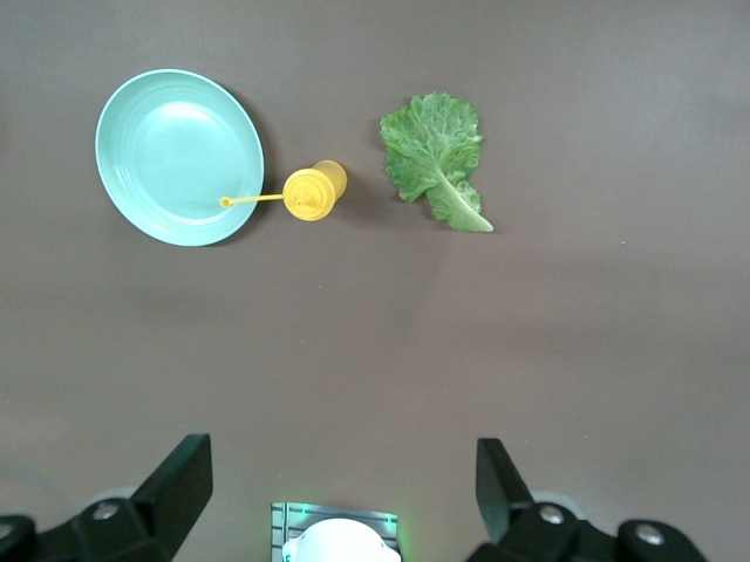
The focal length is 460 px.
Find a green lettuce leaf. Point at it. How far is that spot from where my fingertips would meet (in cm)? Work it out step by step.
Where the fingertips would meet: pixel (348, 448), depth ~ 16.4 cm
Green lettuce leaf: pixel (430, 137), depth ~ 50.9 cm
Forward = object depth - fingertip depth = 50.9 - 16.4 = 34.5 cm
Right of the fingertips ~ 7.0 cm
Down from the fingertips ~ -22.4 cm
Total distance = sqrt(forward**2 + right**2 + down**2) = sqrt(34.5**2 + 7.0**2 + (-22.4)**2) = 41.7 cm
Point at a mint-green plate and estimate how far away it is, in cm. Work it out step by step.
Position in the image: (178, 143)
Edges: (114, 92), (244, 222)
Size in the image = sqrt((244 - 114)**2 + (222 - 92)**2) = 184 px
Physical size ~ 20.0 cm
Distance from the camera = focal length * physical size / size in the image = 460 * 20.0 / 184 = 50.0 cm
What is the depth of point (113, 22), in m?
0.503
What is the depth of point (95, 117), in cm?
53.6
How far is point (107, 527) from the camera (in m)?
0.100
